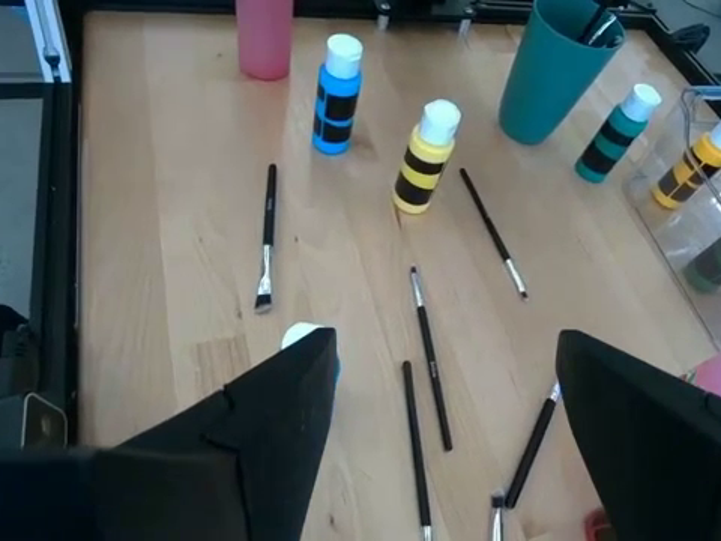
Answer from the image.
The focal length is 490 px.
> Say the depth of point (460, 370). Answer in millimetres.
Roughly 347 millimetres
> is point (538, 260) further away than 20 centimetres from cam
Yep
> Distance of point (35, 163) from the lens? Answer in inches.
Roughly 54.6 inches
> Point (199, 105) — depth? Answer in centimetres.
Roughly 44.6 centimetres
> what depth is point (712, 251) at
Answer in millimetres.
Roughly 398 millimetres
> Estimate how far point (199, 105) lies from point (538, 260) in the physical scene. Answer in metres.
Roughly 0.329 metres
